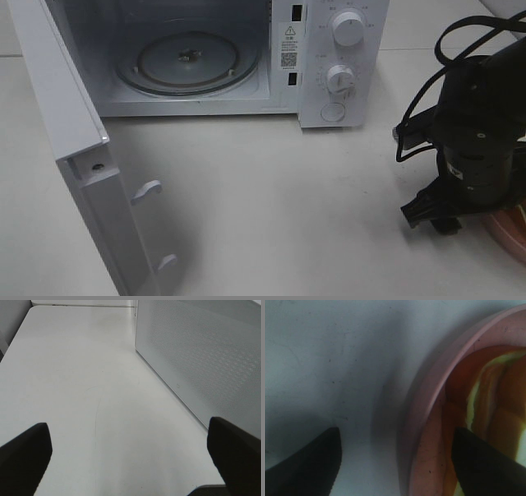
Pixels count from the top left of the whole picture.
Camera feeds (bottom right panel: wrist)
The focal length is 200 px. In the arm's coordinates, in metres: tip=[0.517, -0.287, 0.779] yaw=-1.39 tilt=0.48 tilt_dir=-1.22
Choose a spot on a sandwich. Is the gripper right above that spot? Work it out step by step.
Sandwich: at (493, 402)
Spot straight below the gripper: (381, 428)
Error right in the image ≈ 0.057 m
Error up in the image ≈ 0.022 m
Image right, in the arm's axes = (cos(yaw), sin(yaw)) = (cos(-1.39), sin(-1.39)) = (0.180, -0.984)
Image up, in the arm's axes = (-sin(yaw), cos(yaw)) = (0.984, 0.180)
Move = error right × image right + error up × image up = 0.057 × (0.180, -0.984) + 0.022 × (0.984, 0.180) = (0.032, -0.052) m
New position = tip + move = (0.517, -0.287) + (0.032, -0.052) = (0.549, -0.339) m
Distance to move = √(0.032² + (-0.052)²) = 0.061 m
Lined up (within 0.02 m)? 0.061 ≥ 0.02, so no
